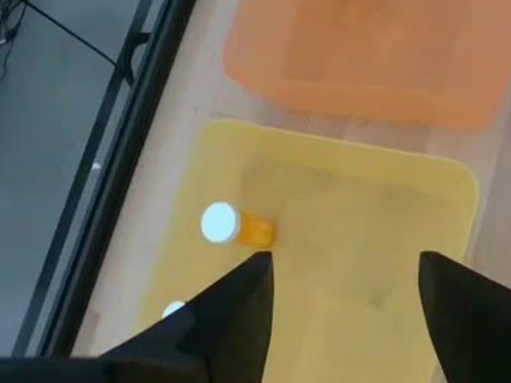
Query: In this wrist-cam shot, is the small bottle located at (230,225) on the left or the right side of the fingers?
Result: Hmm, left.
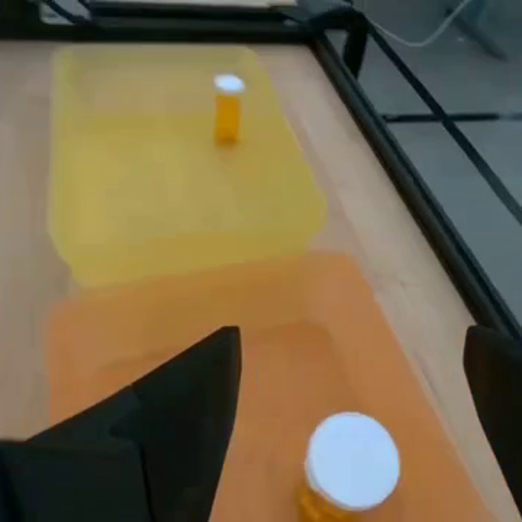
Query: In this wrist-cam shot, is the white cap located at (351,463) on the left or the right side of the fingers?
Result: Hmm, right.
